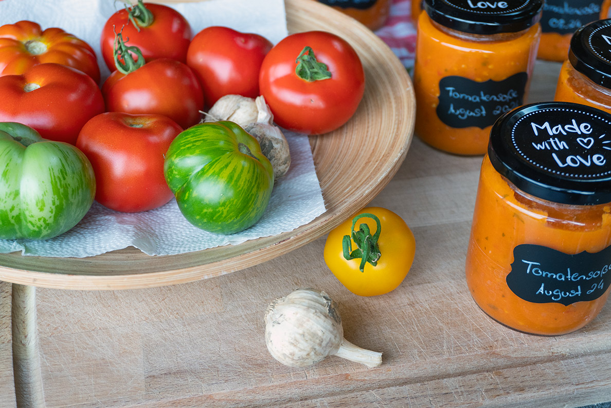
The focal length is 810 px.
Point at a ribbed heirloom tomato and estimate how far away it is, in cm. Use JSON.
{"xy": [129, 158], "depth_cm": 51.7}
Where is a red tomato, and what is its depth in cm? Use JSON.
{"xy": [314, 94], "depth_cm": 57.4}
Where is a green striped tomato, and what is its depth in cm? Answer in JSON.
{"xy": [218, 176], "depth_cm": 48.1}
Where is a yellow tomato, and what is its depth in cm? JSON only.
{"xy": [385, 248], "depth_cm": 50.6}
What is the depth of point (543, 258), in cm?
44.9
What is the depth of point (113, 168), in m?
0.519
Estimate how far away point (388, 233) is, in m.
0.512
